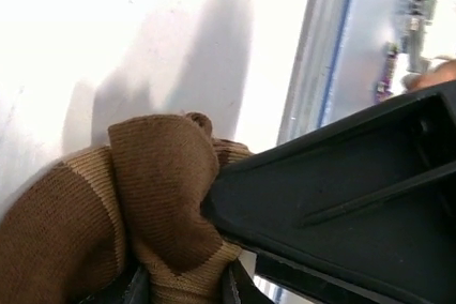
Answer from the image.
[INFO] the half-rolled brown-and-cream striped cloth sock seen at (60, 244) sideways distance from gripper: left: 3.1 centimetres
